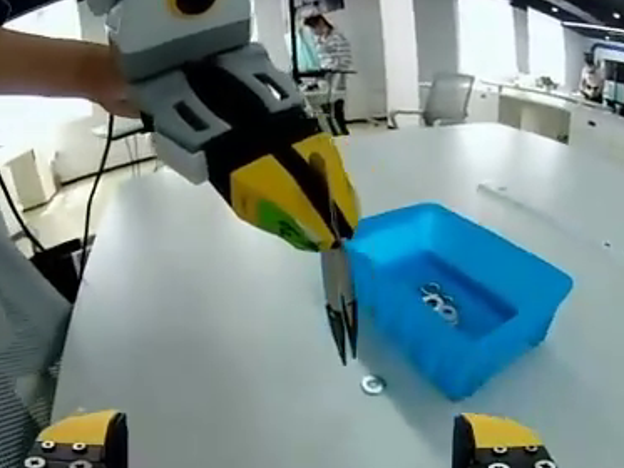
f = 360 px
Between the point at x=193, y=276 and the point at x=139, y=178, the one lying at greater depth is the point at x=139, y=178.
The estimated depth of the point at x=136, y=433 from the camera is 6.8 inches.
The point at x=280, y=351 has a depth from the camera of 9.4 inches.
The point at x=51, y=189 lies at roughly 134.7 inches from the camera.
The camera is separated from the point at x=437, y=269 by 12.4 inches.
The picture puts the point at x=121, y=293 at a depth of 12.4 inches.
